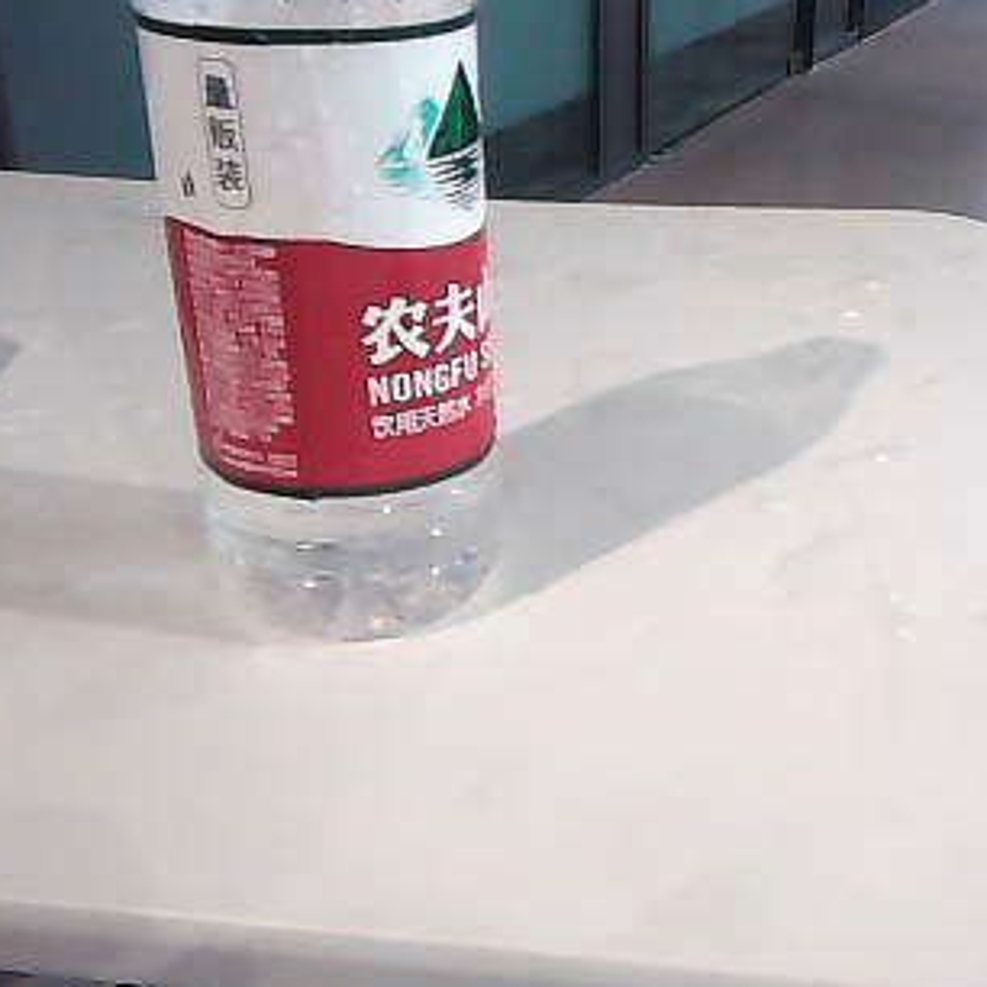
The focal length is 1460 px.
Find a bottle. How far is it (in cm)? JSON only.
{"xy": [320, 224], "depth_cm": 27.1}
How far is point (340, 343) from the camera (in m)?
0.28
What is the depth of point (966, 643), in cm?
32.2
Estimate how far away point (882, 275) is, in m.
0.56
